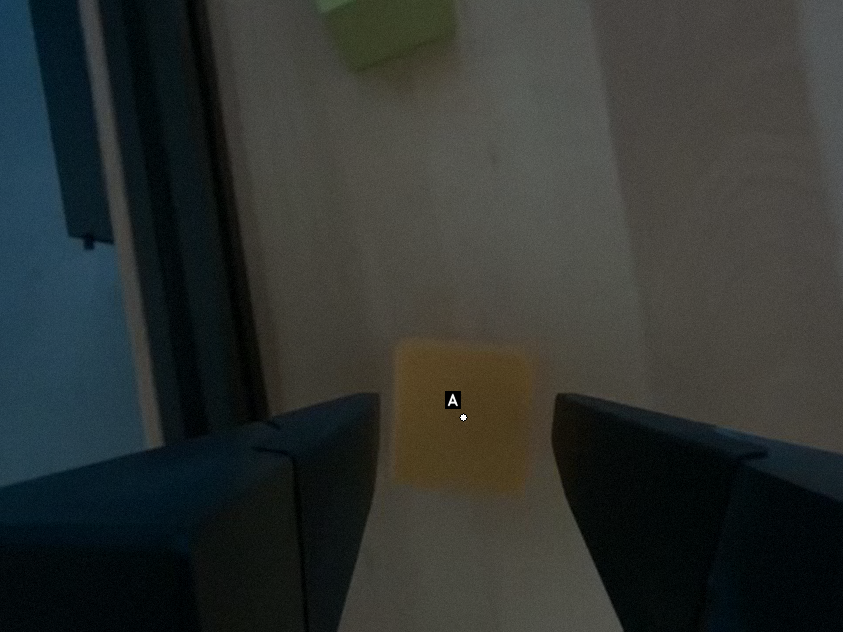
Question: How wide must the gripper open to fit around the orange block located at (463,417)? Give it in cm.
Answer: 3.1 cm.

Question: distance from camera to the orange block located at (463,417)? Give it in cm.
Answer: 12.7 cm.

